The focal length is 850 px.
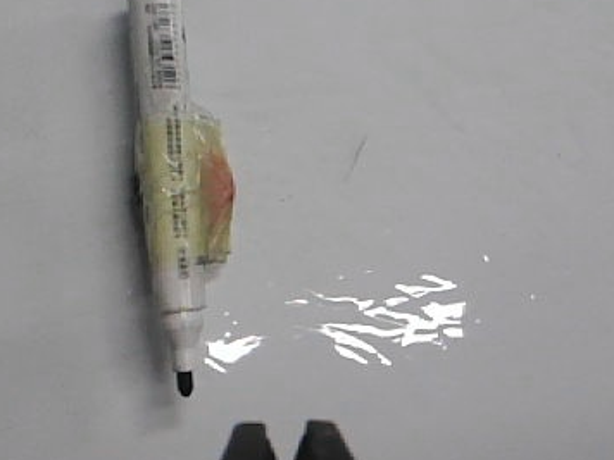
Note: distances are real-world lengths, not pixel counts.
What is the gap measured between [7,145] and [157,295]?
0.232 feet

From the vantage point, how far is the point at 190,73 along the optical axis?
27.0cm

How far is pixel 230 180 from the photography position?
252mm

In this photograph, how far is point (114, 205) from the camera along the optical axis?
0.27 metres

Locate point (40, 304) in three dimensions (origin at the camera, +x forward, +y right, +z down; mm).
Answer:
(259, -82, 23)

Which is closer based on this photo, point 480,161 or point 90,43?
point 90,43

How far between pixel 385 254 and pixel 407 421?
0.06m

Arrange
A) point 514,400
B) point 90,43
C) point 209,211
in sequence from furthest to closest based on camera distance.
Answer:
point 514,400
point 90,43
point 209,211

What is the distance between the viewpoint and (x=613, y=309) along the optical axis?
29.7 cm

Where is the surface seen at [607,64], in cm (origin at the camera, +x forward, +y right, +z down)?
(30.1, 10.4, -5.7)

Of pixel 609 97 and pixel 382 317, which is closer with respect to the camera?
pixel 382 317

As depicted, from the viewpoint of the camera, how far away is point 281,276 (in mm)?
274

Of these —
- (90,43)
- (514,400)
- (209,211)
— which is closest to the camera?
(209,211)

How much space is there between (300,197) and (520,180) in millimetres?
77

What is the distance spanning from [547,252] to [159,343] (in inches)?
5.30

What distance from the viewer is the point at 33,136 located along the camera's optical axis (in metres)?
0.26

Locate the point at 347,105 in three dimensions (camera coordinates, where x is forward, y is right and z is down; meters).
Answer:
(0.281, 0.013, -0.041)

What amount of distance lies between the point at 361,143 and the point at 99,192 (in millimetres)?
86

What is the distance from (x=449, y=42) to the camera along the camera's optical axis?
0.29 meters

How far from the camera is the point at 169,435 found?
265mm

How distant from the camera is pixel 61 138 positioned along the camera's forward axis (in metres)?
0.26

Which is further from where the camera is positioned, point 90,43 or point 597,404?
point 597,404

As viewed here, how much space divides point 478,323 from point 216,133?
0.357ft
